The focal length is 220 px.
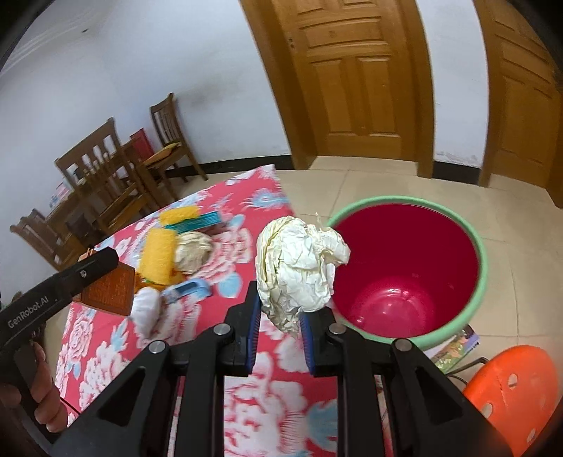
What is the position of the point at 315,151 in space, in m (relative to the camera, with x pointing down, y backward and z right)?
(-0.648, -1.617, 0.286)

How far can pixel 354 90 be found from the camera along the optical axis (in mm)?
1139

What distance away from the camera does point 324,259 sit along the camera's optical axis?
99 mm

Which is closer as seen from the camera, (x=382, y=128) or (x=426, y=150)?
(x=426, y=150)

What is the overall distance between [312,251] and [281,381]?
0.14 m

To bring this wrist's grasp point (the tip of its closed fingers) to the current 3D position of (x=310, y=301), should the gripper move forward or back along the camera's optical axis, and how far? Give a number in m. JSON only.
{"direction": "back", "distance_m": 0.036}

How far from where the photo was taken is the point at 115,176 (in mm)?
965

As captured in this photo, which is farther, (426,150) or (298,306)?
(426,150)

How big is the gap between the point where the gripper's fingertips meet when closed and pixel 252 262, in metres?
0.15

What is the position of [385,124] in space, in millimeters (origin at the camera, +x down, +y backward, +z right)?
(-739, -1213, 720)

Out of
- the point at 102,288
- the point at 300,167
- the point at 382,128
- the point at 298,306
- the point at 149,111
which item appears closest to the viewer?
the point at 298,306

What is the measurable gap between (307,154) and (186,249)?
4.702 feet

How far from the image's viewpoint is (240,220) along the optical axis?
0.36 m

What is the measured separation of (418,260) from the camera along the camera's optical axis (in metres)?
0.36

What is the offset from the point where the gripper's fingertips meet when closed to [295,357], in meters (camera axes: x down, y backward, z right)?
(0.080, -0.048, 0.014)

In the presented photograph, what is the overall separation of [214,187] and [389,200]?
37.5 cm

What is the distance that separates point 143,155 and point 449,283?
2727mm

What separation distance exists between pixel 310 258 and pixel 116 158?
4.487 feet

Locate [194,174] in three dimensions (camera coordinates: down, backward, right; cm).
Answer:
(-63.3, -215.5, -92.6)

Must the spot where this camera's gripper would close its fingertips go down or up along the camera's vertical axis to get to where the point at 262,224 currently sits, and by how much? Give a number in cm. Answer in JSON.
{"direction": "up", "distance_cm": 5.0}

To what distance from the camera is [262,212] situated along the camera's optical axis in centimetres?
35.4

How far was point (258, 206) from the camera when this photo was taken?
0.37 metres

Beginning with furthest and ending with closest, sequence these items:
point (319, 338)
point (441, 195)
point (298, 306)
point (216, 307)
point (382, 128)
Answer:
1. point (382, 128)
2. point (441, 195)
3. point (216, 307)
4. point (298, 306)
5. point (319, 338)

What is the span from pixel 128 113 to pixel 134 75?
1.923 ft

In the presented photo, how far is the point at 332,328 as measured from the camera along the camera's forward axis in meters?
0.08

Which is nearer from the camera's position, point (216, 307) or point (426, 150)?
point (216, 307)

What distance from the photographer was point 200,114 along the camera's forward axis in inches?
61.44
